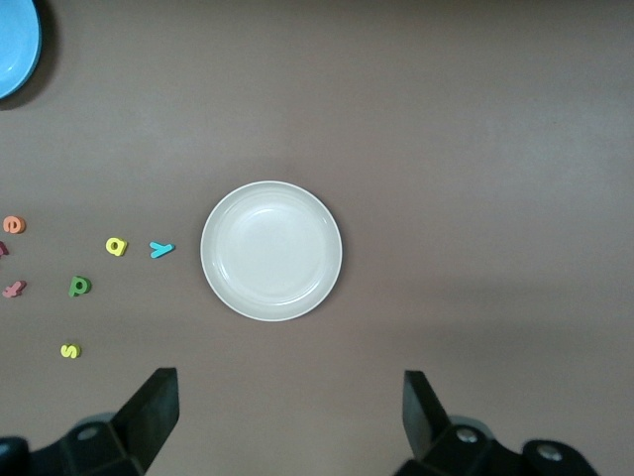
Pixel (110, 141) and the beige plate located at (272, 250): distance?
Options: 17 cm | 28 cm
28 cm
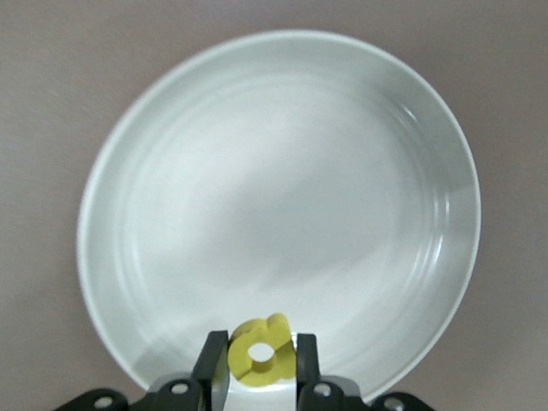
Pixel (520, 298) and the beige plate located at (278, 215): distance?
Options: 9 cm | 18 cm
18 cm
